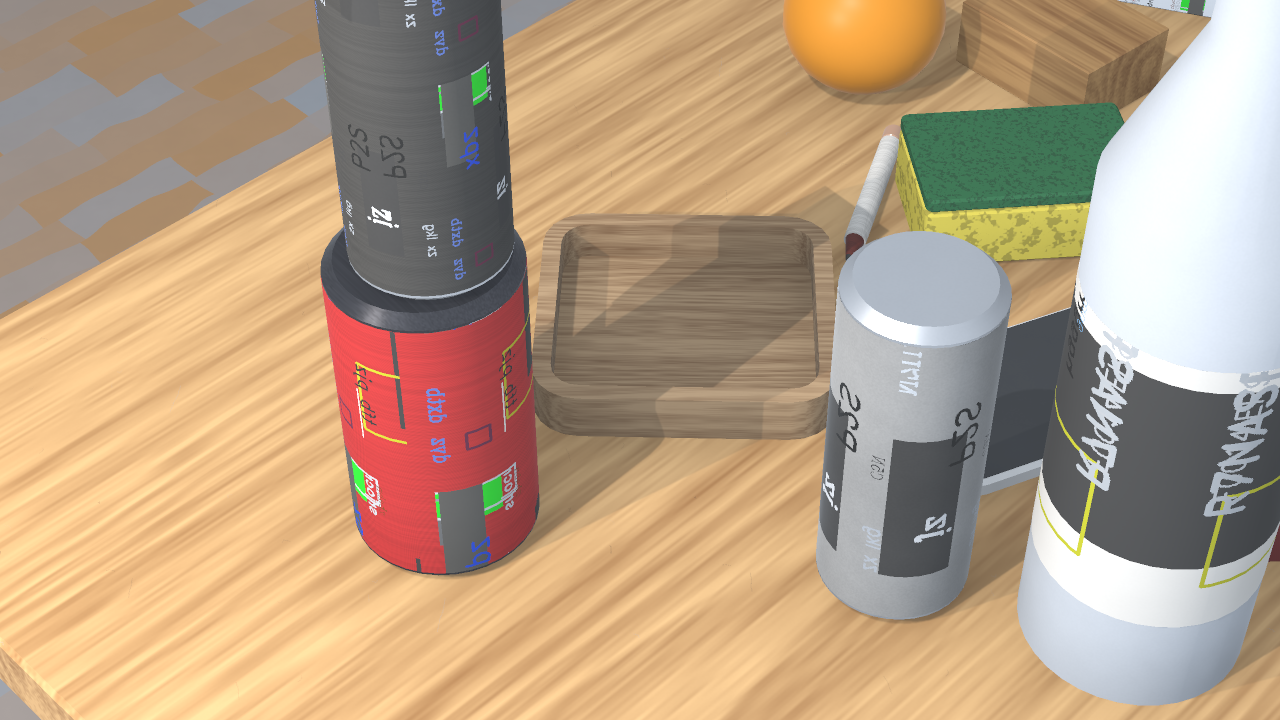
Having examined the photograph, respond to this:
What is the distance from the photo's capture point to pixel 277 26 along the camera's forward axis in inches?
91.32

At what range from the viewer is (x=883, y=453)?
2.133ft

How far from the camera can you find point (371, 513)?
2.325ft

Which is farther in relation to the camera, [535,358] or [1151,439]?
[535,358]

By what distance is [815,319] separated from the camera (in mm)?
800

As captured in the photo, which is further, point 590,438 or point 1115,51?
point 1115,51

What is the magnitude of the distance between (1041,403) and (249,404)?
0.298 meters

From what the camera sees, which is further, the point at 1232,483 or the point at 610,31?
the point at 610,31

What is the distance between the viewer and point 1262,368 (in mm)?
577

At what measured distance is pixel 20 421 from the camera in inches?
30.65

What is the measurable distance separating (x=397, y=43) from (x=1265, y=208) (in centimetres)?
23.9

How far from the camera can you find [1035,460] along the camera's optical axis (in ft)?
2.462

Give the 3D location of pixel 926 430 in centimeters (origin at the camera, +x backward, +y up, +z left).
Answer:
(-64.0, -2.2, -8.9)

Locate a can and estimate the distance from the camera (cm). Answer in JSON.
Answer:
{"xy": [436, 415], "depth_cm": 66.4}

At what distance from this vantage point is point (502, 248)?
2.110 ft

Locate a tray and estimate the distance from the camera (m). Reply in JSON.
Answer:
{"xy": [684, 327], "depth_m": 0.811}

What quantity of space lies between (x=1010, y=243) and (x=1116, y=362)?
0.810 ft

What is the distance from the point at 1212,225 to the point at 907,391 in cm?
11.5

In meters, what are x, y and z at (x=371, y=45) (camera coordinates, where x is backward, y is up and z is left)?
(-0.576, 0.088, 0.075)
